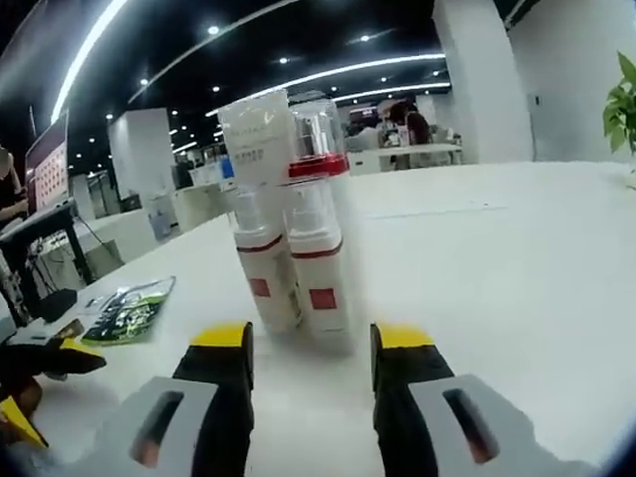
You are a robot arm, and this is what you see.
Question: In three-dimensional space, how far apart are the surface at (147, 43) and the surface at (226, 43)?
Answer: 1.19 meters

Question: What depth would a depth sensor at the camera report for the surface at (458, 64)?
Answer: 1.81 meters

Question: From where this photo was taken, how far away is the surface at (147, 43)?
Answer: 1.81 meters

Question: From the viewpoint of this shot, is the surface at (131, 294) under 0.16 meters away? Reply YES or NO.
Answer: NO

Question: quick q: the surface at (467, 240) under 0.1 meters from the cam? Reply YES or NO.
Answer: NO

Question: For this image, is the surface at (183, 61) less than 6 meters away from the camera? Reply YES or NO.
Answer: YES

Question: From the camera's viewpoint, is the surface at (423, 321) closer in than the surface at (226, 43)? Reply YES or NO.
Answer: YES

